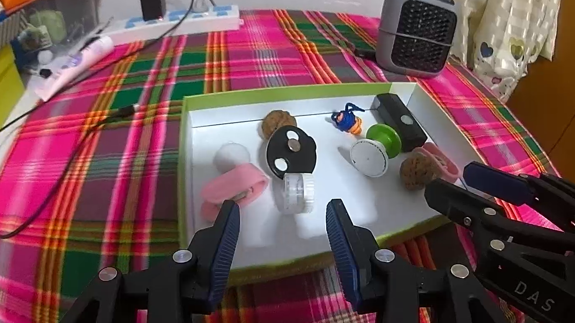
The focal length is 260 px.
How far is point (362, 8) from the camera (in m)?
0.593
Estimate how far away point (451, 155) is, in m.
0.214
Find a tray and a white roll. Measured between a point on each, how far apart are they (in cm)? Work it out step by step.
Tray: at (429, 112), depth ≈ 24.0 cm
White roll: at (298, 192), depth ≈ 15.8 cm
Difference across the image ≈ 15.7 cm
Depth difference = 24.0 - 15.8 = 8.2 cm
Straight-line distance = √(difference across the image² + depth difference²) = √(15.7² + 8.2²) = 17.7 cm
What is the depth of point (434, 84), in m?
0.327
